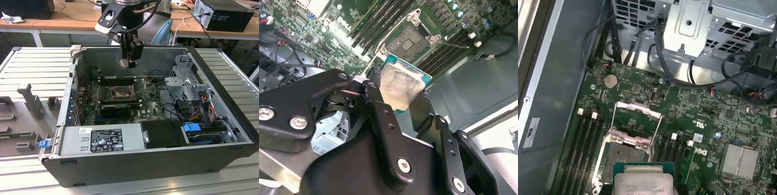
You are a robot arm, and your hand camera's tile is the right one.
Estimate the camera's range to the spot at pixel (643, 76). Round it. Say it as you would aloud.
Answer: Thirty-two centimetres
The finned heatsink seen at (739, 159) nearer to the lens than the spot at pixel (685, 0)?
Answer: No
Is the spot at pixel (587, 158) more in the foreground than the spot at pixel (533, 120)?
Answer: No
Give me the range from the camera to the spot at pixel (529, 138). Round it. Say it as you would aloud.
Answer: Twenty centimetres
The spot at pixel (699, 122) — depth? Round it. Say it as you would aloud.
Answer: Thirty-two centimetres
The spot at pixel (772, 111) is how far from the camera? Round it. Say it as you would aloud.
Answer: Thirty-three centimetres
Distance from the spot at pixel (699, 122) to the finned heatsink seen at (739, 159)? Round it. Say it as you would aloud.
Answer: Eight centimetres
